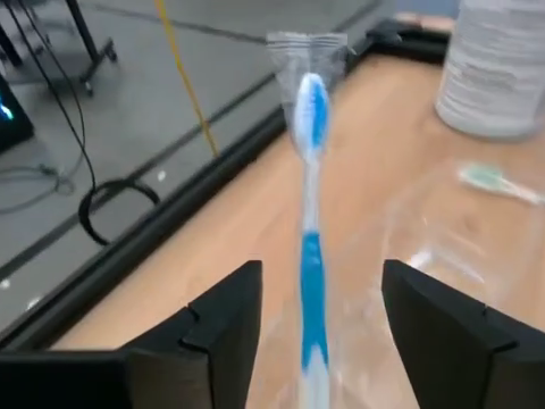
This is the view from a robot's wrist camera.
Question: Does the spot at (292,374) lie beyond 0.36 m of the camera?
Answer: no

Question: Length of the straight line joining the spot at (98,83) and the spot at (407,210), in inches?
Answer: 104.0 in

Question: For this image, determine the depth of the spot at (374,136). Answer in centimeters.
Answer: 36.9 cm

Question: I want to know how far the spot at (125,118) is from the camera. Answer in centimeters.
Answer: 212.2 cm

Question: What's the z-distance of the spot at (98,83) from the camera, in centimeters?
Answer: 247.1 cm

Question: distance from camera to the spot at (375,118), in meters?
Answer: 0.392 m

